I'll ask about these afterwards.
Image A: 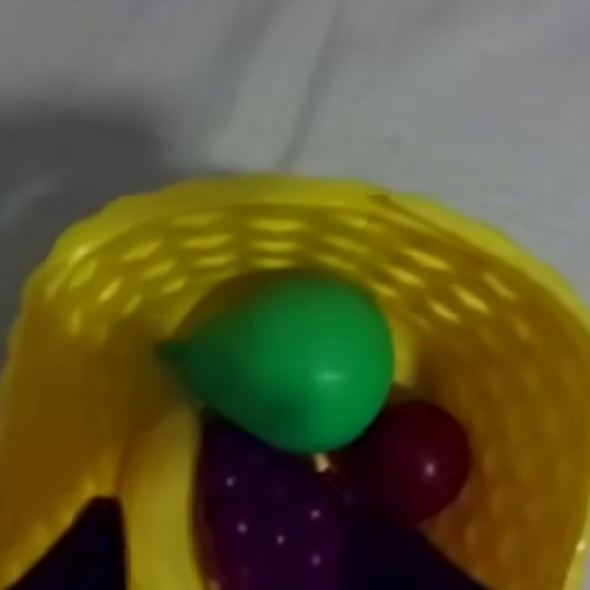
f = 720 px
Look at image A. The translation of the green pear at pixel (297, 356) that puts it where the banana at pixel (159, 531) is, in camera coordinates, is 54 mm to the left, 74 mm down and 23 mm forward.
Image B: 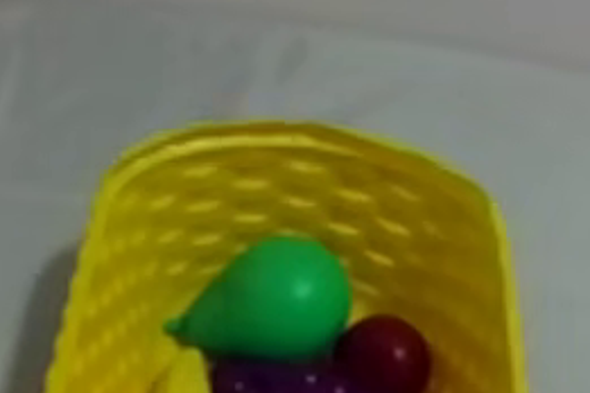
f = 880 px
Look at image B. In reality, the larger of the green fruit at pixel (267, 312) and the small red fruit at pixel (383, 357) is the green fruit.
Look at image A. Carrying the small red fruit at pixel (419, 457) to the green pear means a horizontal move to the left in the frame.
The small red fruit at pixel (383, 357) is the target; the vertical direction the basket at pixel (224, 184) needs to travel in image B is down.
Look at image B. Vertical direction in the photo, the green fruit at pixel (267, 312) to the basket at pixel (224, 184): up.
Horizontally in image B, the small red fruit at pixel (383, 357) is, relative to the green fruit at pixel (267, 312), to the right.
